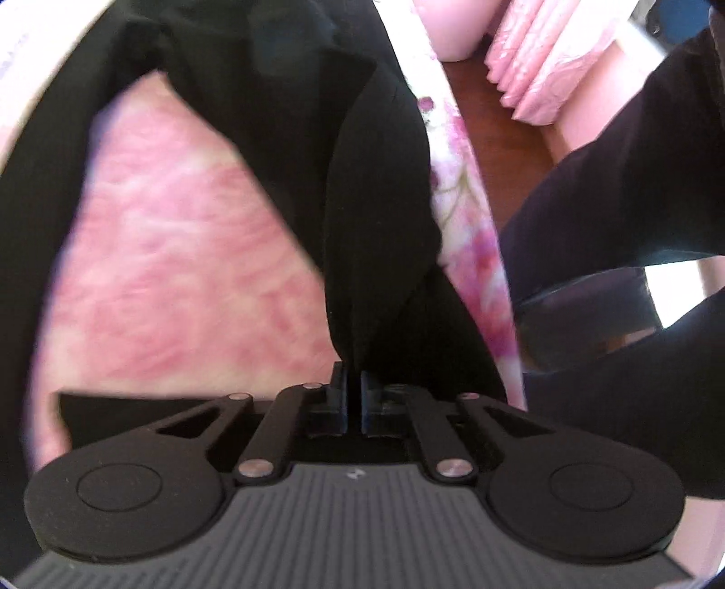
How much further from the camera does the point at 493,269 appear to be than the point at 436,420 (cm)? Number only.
13.5
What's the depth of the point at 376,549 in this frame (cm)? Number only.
4.3
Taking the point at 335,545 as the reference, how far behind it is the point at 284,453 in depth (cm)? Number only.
2.5
